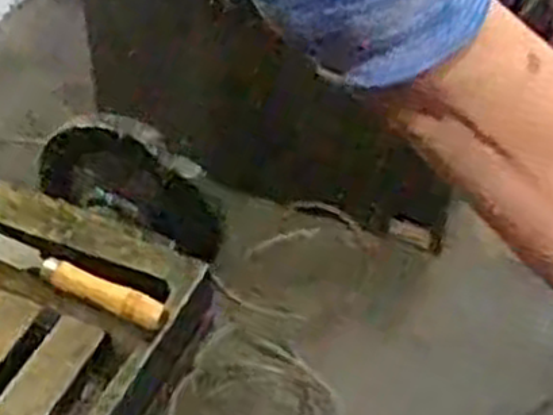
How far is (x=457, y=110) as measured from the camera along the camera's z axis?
12.34 inches

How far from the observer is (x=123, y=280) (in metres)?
0.61

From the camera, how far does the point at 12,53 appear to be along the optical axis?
2.35 metres

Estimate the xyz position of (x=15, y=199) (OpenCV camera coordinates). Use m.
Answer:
(-0.178, -0.006, 0.661)

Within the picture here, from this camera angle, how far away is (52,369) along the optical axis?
0.55 m

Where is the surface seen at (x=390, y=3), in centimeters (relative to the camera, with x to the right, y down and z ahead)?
(3.0, -5.5, 27.5)

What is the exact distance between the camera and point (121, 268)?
2.041 feet

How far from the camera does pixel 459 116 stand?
1.037 feet

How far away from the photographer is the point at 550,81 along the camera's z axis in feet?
1.05

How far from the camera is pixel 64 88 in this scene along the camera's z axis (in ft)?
7.84

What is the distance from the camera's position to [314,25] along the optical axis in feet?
0.94

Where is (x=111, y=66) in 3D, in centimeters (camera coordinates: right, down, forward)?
(-31.7, -26.8, 187.9)
